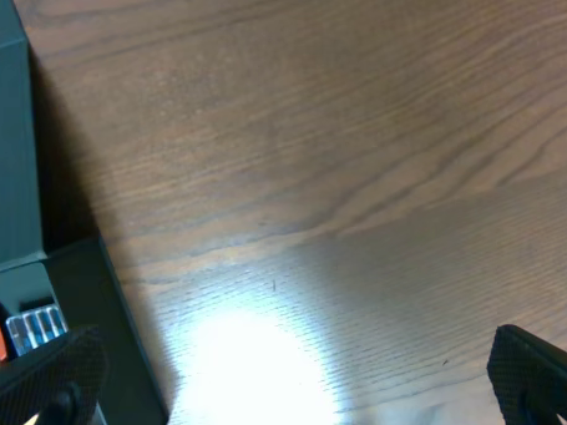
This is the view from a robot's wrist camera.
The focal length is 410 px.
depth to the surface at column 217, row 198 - 342 mm
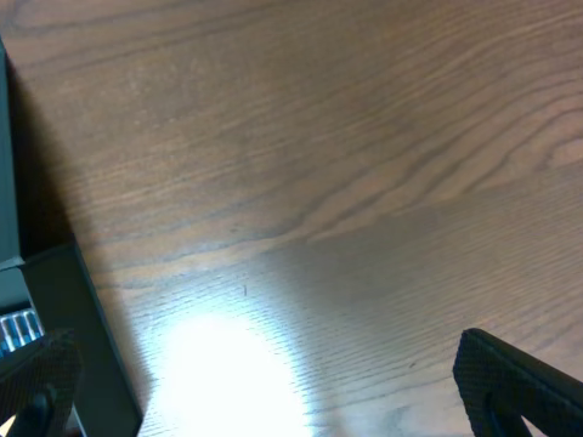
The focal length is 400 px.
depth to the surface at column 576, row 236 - 374 mm
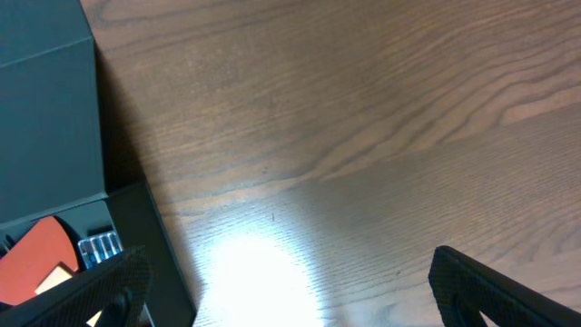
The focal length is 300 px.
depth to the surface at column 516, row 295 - 65 mm
